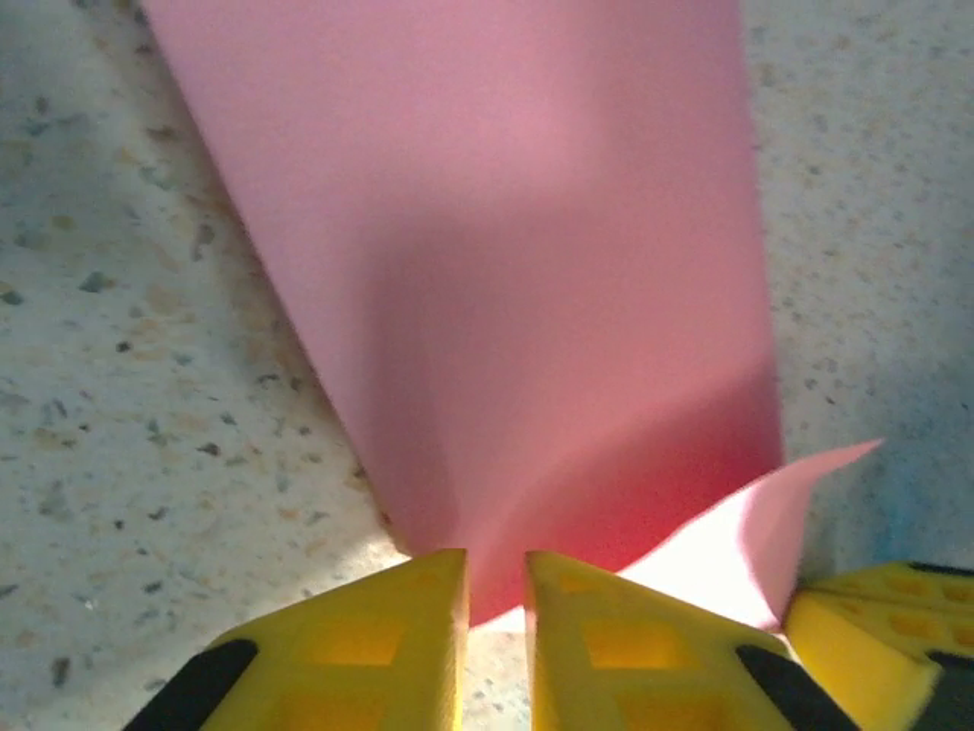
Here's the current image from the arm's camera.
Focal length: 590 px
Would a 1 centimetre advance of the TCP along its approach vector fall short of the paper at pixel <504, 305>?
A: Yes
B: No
A: Yes
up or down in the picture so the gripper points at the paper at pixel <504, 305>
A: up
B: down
A: up
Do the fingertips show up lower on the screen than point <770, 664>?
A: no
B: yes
A: no
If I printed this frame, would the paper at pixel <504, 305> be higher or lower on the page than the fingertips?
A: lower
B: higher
B: higher
